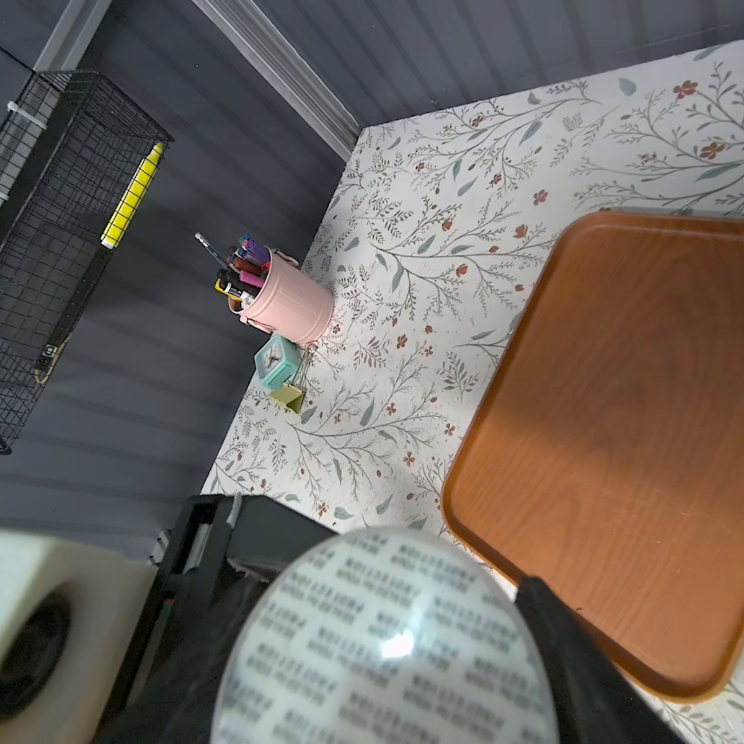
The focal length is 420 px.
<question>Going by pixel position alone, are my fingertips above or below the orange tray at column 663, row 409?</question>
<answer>below</answer>
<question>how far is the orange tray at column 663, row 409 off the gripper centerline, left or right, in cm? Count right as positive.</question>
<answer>19.6</answer>
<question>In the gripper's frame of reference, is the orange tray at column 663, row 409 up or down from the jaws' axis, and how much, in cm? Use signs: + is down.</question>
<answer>7.6</answer>
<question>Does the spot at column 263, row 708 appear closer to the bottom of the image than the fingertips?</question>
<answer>yes</answer>
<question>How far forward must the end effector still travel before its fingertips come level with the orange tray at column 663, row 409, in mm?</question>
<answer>200</answer>
